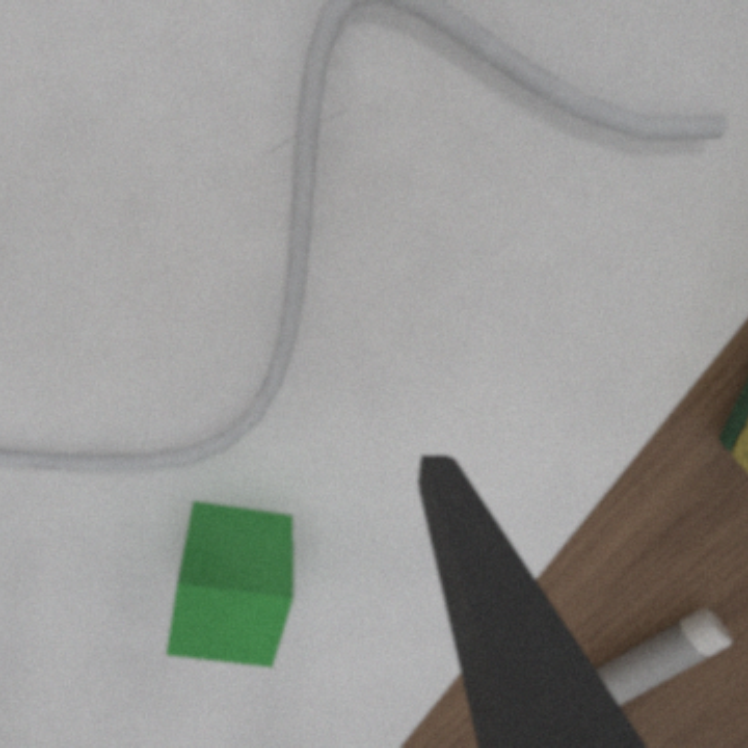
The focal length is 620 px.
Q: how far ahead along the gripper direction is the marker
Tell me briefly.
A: 6.8 cm along the approach axis.
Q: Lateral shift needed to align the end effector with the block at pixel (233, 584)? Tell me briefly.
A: Estimate: 0.4 cm right.
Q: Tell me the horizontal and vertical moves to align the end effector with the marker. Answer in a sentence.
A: Correction is 16.0 cm right and 14.8 cm down.
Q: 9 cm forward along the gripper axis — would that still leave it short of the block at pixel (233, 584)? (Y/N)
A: N
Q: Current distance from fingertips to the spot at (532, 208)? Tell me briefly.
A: Approximately 11.3 cm.
